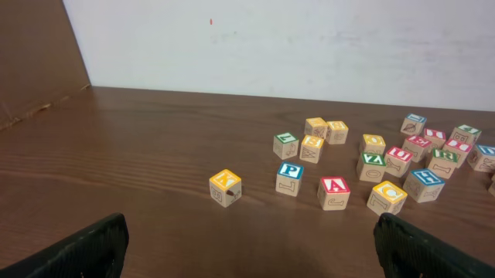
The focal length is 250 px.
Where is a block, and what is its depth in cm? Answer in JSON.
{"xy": [333, 192], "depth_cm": 30.0}
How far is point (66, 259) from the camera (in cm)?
6.5
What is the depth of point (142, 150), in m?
0.424
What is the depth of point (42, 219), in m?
0.300
